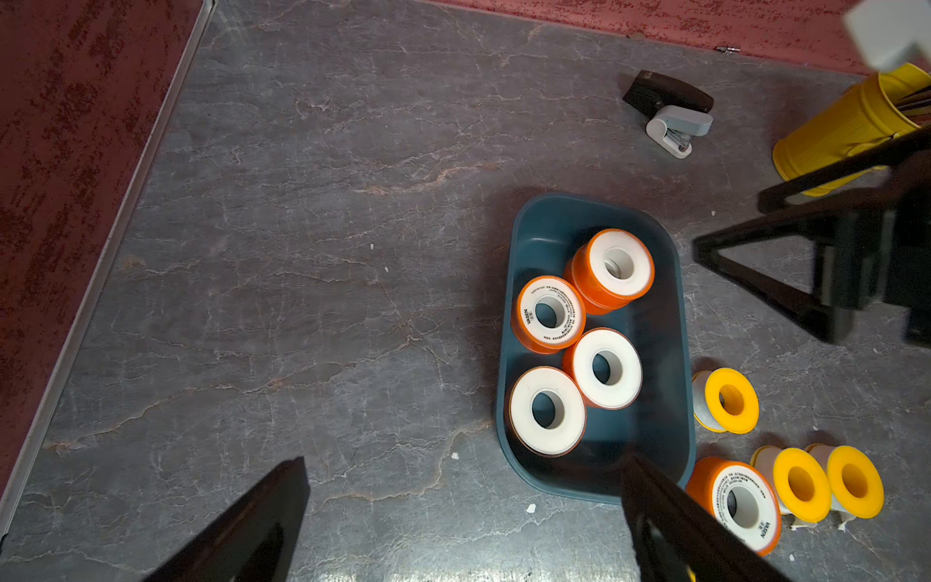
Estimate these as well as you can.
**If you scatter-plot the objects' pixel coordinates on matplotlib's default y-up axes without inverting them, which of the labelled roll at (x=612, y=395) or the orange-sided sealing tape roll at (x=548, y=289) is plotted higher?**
The labelled roll.

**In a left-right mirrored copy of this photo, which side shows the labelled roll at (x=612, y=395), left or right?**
Left.

